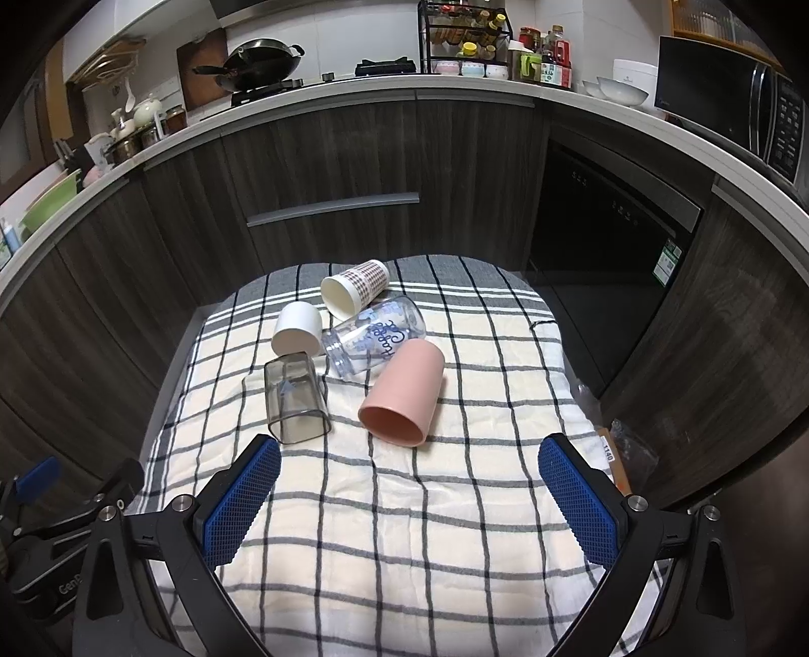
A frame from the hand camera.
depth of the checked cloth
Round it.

26 cm

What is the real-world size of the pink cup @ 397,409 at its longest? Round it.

12 cm

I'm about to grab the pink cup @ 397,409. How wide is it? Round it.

7 cm

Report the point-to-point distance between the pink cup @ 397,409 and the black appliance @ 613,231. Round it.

63 cm

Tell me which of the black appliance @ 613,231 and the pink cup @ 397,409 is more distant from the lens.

The black appliance

